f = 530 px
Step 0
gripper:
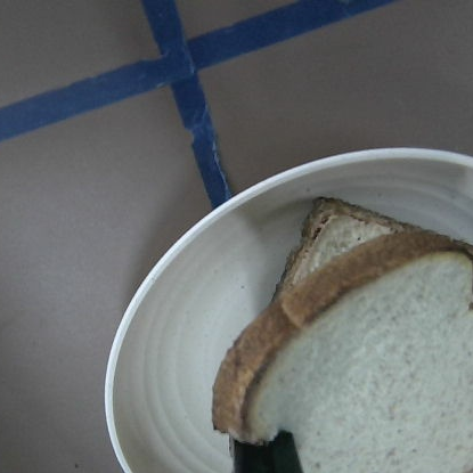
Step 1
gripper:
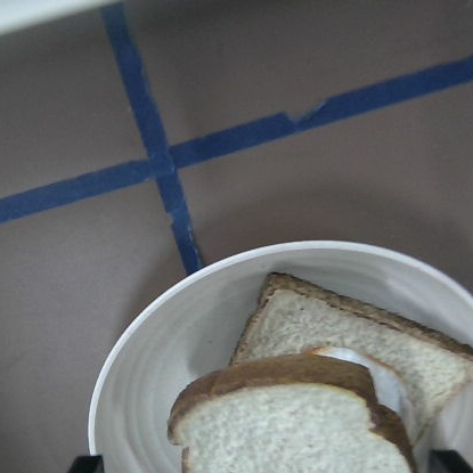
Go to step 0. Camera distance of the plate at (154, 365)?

about 214 millimeters

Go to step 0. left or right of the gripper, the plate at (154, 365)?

left

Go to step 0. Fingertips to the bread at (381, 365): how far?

about 51 millimeters

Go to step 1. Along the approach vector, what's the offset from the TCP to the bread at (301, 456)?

about 59 millimeters

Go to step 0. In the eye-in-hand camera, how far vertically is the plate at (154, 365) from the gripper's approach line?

up by 15 millimeters

